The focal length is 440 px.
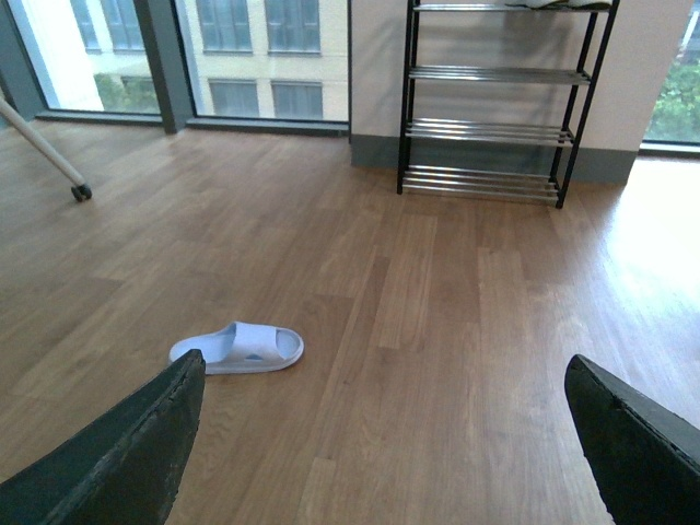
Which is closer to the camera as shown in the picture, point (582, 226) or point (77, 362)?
point (77, 362)

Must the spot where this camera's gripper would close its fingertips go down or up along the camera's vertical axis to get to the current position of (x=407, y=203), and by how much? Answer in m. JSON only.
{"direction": "up", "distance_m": 0.220}

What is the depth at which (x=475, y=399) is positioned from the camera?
2.355 ft

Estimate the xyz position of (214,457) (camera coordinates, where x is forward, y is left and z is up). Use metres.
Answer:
(0.633, 0.198, -0.278)

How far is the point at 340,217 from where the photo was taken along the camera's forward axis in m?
1.280

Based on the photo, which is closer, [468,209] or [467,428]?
[467,428]

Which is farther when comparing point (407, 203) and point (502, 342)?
point (407, 203)

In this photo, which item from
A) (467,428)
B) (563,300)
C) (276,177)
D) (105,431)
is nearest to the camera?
(105,431)

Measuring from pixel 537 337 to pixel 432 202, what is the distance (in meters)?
0.630

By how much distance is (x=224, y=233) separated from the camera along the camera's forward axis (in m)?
1.206

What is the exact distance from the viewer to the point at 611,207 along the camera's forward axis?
4.337ft

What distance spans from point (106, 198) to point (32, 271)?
42.7 cm

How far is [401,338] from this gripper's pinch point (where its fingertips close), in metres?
0.757

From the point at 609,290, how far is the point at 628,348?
19.5 centimetres

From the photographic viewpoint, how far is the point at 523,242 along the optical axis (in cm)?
115.7

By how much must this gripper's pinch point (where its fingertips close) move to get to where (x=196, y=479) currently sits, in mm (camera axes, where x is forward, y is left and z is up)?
(502, 223, -273)

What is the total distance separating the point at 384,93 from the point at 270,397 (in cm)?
107.3

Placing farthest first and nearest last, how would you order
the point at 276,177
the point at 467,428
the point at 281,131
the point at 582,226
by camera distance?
the point at 281,131 > the point at 276,177 > the point at 582,226 > the point at 467,428

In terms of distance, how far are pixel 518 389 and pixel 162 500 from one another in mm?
745

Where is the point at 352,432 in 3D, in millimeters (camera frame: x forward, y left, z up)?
(669, -4, -254)

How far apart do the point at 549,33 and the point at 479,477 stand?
123.3 centimetres

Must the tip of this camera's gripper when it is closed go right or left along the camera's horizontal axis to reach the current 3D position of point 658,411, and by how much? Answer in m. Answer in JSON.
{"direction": "right", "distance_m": 0.048}

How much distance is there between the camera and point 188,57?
1.996 meters

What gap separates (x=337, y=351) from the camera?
81.5 cm

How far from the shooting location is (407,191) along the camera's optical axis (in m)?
1.429

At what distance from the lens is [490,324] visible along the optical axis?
87.5cm

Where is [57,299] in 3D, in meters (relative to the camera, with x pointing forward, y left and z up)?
(0.953, 0.647, -0.070)
